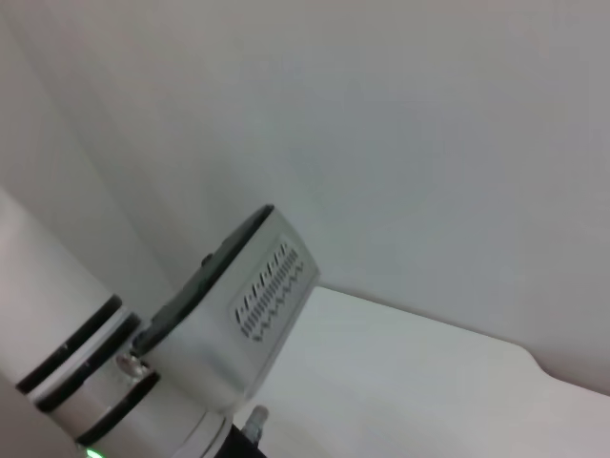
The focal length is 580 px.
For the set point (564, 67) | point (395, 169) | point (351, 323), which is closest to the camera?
point (564, 67)

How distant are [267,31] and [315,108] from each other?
7.8cm

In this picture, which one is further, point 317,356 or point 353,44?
point 317,356

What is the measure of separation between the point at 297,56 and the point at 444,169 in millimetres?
160

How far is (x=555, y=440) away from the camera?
463 mm

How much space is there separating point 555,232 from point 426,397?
20.5 cm

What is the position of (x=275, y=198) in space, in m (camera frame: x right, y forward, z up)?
(-0.042, 0.684, 0.037)

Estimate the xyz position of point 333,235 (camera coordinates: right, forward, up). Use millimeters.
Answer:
(25, 657, -6)

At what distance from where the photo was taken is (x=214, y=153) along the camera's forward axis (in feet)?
2.330

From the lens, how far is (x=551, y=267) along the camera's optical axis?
1.542ft

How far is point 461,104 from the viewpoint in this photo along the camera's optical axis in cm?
42.5

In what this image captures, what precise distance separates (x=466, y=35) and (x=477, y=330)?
1.041ft

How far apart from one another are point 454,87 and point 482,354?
10.96 inches

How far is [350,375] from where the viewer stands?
0.626m

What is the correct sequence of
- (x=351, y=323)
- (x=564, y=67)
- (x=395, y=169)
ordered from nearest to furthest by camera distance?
(x=564, y=67)
(x=395, y=169)
(x=351, y=323)

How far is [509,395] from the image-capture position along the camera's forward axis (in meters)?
0.514

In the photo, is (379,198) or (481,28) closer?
(481,28)

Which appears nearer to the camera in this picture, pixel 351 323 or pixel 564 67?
pixel 564 67

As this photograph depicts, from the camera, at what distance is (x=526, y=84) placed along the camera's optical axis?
380 millimetres

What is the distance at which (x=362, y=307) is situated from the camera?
73.1 cm

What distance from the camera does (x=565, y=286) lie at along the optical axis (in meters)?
0.473

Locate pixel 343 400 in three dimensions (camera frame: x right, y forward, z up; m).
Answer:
(0.033, 0.596, -0.175)

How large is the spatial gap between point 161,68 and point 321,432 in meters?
0.436
